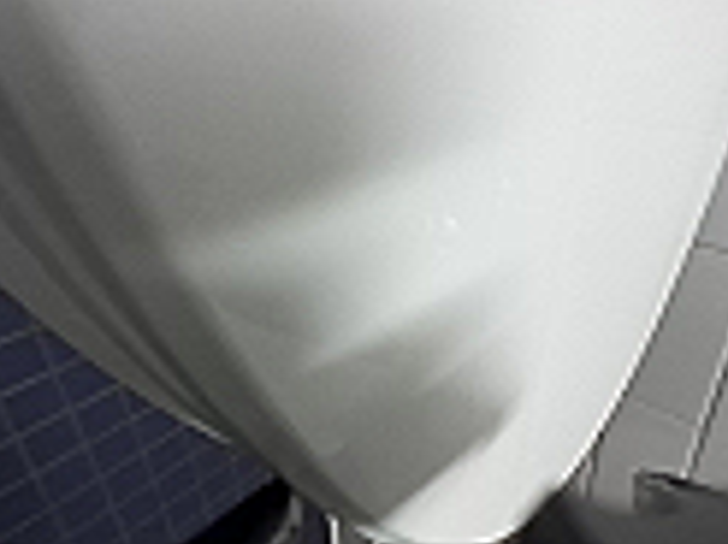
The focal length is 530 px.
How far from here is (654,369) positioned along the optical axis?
1.379 ft

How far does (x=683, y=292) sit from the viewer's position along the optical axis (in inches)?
15.17

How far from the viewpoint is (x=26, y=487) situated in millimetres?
550

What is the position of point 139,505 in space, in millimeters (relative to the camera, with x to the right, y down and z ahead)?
(-282, 293, 659)

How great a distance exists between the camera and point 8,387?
512 millimetres

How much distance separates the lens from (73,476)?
586 millimetres

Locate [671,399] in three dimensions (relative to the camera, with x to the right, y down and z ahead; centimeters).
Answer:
(24.9, 10.3, 41.6)

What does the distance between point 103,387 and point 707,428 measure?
0.584 m

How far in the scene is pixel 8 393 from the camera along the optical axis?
513 mm

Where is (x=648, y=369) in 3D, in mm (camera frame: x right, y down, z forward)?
(233, 80, 424)

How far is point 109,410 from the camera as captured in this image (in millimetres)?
596

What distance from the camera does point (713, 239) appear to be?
363mm

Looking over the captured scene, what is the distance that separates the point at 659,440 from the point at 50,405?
1.910ft

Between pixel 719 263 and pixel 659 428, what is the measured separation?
153mm

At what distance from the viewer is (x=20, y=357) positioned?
513 millimetres

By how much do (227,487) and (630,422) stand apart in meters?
0.566
